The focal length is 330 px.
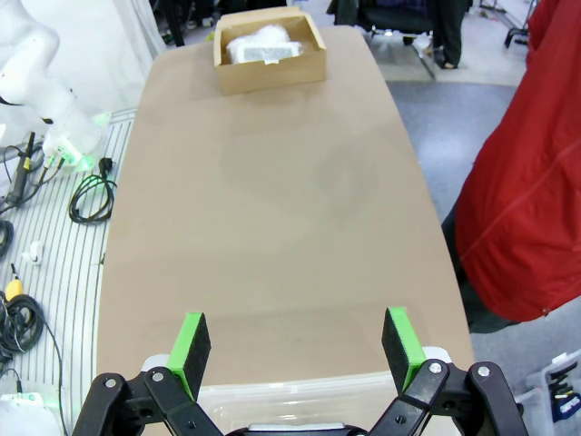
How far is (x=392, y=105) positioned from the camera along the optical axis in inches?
26.19

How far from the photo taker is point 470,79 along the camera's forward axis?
2049 millimetres

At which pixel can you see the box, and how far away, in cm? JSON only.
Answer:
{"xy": [268, 66], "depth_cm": 66.2}

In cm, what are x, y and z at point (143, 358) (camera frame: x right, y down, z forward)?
(-22.9, 20.7, 45.2)

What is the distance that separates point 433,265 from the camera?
494 mm

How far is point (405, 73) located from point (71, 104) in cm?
210.3

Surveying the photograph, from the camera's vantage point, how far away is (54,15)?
1.18 meters

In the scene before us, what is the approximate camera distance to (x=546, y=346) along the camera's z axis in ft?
3.90

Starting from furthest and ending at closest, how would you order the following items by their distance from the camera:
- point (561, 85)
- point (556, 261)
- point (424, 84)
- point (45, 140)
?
1. point (424, 84)
2. point (45, 140)
3. point (556, 261)
4. point (561, 85)

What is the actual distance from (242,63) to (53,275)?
686 mm

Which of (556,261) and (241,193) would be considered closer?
(556,261)

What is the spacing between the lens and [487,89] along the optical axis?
6.564 ft

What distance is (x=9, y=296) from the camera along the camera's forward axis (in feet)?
2.03

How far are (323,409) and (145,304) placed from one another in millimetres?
320

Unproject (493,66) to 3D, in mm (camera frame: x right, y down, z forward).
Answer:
(1671, -1307, 2141)

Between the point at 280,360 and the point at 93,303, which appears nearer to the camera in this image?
the point at 280,360

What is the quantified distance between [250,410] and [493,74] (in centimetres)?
277.4

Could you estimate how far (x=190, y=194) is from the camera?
0.59m
